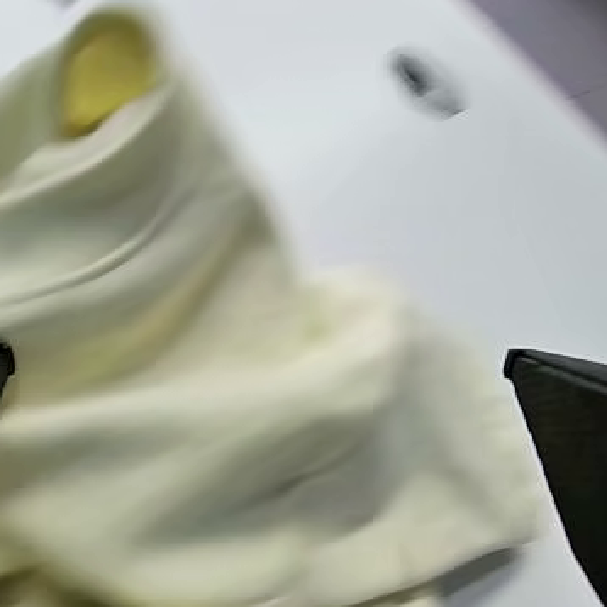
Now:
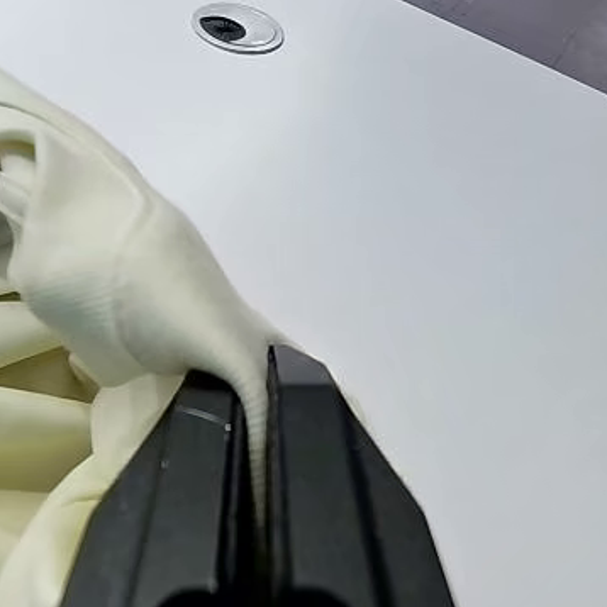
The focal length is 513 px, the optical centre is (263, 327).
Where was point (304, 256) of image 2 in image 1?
[452, 334]
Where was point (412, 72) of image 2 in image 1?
[575, 181]
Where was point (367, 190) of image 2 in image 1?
[517, 286]
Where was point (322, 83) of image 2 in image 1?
[495, 162]
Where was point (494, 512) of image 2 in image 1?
out of view
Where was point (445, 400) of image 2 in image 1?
[551, 529]
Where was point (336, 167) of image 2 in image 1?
[494, 252]
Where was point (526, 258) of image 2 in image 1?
out of view
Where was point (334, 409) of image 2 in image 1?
on the gripper
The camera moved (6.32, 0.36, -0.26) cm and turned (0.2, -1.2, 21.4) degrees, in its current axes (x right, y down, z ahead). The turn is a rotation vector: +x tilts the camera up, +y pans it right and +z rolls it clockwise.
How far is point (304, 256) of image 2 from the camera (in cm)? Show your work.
Same point in image 1: (452, 334)
Lens distortion: small
Without the rotation = (452, 334) rotated by (-0.2, 1.2, -21.4) degrees = (454, 264)
Disparity in x = 454 - 304 = 150 px
Pixels from centre = 454 - 263 = 191 px
Depth = (focal length * move right - pixels from centre * move ahead) / disparity = (513 * 6.32 - 191 * (-0.26)) / 150 = (3242.16 - (-49.66)) / 150 = 3291.82 / 150 = 21.9 cm
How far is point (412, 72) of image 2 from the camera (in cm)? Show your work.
Same point in image 1: (575, 181)
Lens distortion: small
Without the rotation = (575, 181) rotated by (-0.2, 1.2, -21.4) degrees = (514, 74)
Disparity in x = 514 - 412 = 102 px
Pixels from centre = 514 - 263 = 251 px
Depth = (focal length * move right - pixels from centre * move ahead) / disparity = (513 * 6.32 - 251 * (-0.26)) / 102 = (3242.16 - (-65.26)) / 102 = 3307.42 / 102 = 32.4 cm
